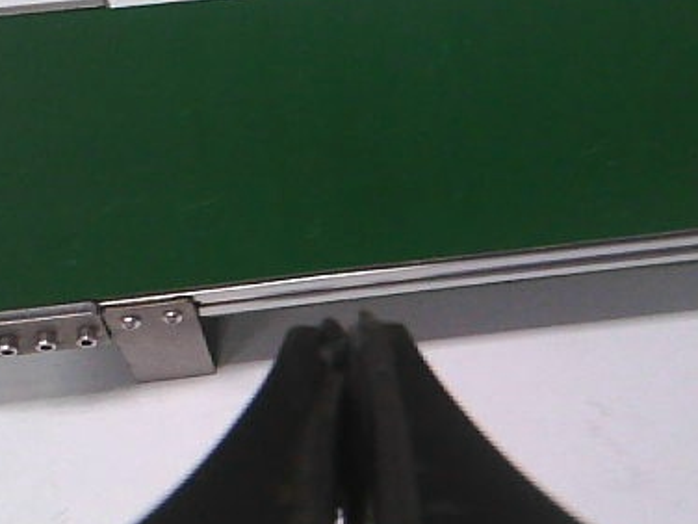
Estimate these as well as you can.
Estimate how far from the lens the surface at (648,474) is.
roughly 14.6 inches
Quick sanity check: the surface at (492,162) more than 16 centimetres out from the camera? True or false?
true
